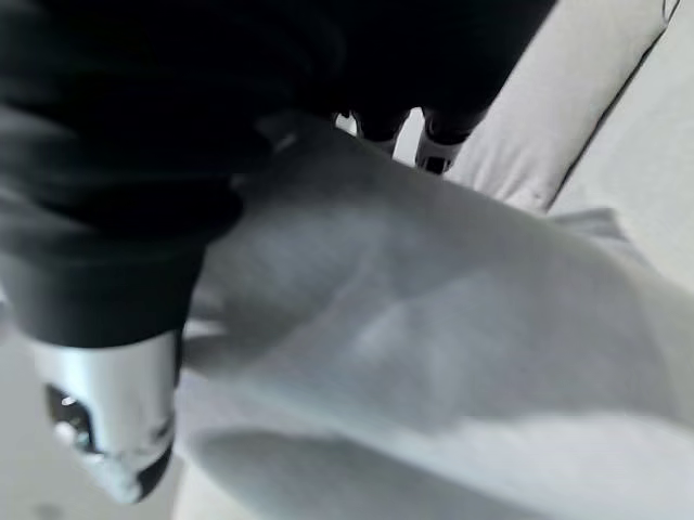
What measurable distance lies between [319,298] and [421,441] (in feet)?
0.136

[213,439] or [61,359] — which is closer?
[61,359]

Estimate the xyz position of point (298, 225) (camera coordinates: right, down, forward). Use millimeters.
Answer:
(-7, -12, 78)

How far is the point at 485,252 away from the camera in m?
0.082

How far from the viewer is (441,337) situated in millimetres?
79

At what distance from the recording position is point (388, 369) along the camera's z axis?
0.257 feet

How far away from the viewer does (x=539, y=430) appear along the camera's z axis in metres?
0.078

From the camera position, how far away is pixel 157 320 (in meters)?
0.067

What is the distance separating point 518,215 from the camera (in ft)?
0.284

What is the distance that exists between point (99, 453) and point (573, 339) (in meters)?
0.111

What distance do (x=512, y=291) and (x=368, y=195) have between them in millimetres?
41

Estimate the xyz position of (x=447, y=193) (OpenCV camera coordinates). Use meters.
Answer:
(0.028, -0.020, 0.084)

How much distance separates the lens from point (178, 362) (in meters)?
0.080

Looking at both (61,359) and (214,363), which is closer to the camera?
(61,359)

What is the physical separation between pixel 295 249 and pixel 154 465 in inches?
2.54

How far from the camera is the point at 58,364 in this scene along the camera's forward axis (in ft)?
0.213

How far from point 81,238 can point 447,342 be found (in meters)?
0.072

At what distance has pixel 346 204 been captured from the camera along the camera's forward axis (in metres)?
0.079

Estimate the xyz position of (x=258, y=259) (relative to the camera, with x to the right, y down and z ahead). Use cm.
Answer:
(-1.7, -0.4, 7.9)
